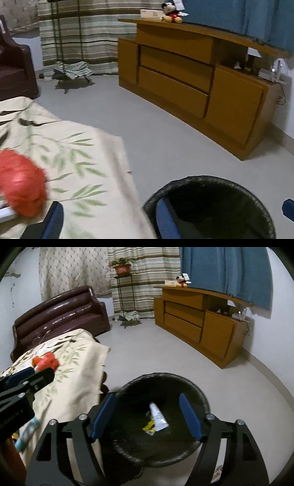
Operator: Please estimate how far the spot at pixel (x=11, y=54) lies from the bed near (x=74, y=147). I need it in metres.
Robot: Roughly 1.91 metres
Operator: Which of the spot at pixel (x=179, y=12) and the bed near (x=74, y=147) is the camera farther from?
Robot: The spot at pixel (x=179, y=12)
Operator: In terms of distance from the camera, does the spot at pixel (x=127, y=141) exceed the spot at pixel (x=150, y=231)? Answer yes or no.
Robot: Yes
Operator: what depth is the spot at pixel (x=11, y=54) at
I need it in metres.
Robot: Roughly 1.58 metres
